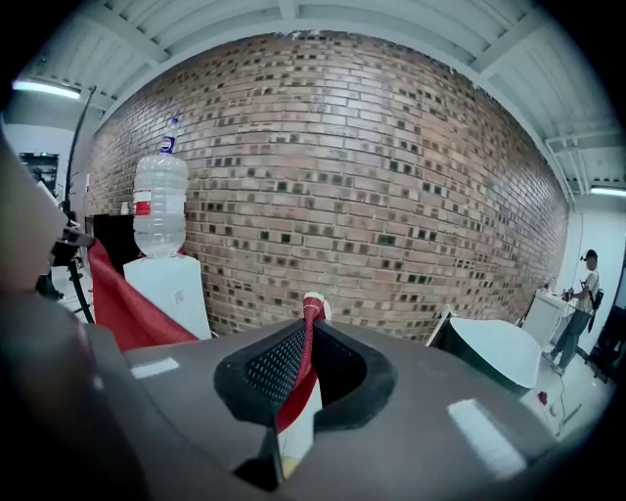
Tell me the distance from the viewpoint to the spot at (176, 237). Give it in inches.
20.4
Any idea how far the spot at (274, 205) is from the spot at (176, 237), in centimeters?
47.2
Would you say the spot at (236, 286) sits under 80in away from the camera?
yes
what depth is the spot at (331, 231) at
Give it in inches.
27.0
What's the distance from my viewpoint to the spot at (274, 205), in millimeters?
678
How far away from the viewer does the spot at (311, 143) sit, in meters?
0.608
